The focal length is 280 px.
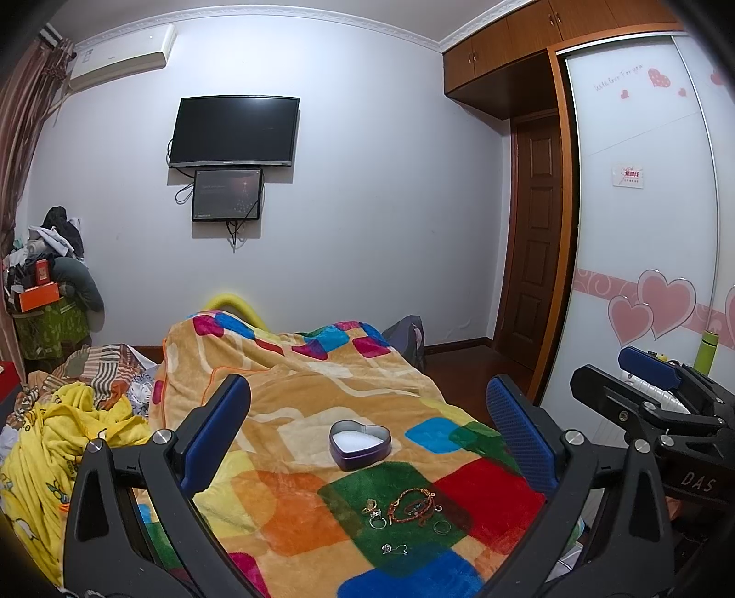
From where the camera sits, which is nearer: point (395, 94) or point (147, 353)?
point (147, 353)

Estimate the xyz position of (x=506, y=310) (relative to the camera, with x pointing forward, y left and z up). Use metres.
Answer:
(2.146, -1.145, -0.118)

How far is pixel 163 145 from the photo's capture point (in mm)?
1133

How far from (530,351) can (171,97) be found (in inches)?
119.04

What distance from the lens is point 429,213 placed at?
1.868 meters

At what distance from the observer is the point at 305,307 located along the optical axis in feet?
5.571

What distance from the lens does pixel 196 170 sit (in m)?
1.213

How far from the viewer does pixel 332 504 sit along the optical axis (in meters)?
0.290

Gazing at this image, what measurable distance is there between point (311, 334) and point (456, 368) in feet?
4.293

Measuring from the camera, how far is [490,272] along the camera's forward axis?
7.258ft

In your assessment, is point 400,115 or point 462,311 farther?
point 462,311

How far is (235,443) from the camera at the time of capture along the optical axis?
0.377 meters

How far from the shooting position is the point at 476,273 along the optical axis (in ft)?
7.057

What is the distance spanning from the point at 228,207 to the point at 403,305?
1.291 meters

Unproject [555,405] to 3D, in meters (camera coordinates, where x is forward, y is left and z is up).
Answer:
(1.085, -0.916, -0.530)

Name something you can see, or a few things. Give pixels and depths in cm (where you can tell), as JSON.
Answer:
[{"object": "red cord bracelet", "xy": [411, 505]}, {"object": "crumpled yellow blanket", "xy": [69, 442]}, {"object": "colourful checked blanket", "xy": [294, 400], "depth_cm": 51.4}, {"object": "purple heart-shaped tin", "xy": [359, 445], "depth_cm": 40.5}, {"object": "TV", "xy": [234, 131], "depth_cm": 122.9}]

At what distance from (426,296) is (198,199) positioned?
5.328 feet

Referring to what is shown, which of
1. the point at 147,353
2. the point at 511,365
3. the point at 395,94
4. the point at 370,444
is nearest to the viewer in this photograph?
the point at 370,444
